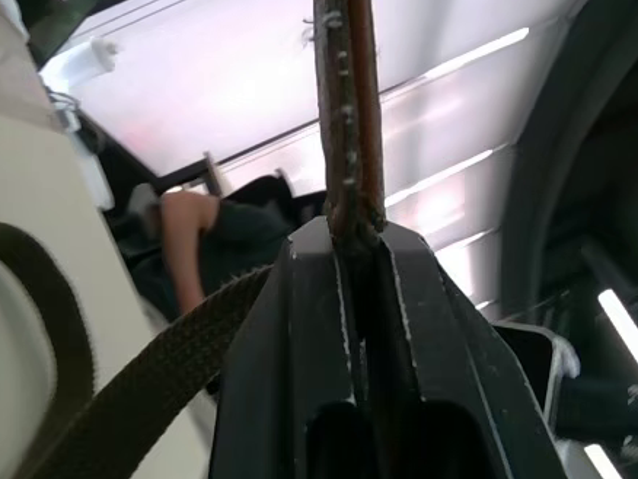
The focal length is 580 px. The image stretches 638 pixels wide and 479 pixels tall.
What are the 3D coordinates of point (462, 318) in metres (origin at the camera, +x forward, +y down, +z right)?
(0.071, 0.009, 0.017)

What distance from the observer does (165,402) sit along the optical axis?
0.10 metres

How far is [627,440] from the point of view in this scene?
19.8 cm

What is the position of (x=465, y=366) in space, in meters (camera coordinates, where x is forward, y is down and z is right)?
(0.064, 0.014, 0.016)

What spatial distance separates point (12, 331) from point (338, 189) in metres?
0.32

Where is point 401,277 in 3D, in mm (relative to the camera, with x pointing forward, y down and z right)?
(73, 5, 10)

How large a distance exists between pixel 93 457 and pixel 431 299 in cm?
7.0

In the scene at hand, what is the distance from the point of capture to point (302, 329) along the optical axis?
2.66 inches

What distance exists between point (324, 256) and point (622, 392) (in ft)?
0.54

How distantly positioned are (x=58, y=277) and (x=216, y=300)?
0.31m

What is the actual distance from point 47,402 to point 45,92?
0.39 meters

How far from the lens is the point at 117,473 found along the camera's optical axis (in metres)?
0.10

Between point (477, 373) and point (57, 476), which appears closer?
point (477, 373)

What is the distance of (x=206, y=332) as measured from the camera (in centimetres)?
10.8

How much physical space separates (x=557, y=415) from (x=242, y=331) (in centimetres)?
15.8

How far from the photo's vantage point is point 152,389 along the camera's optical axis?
0.10 metres

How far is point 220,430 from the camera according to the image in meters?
0.06

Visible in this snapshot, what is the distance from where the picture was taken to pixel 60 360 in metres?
0.36

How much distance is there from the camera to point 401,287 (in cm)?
7.1
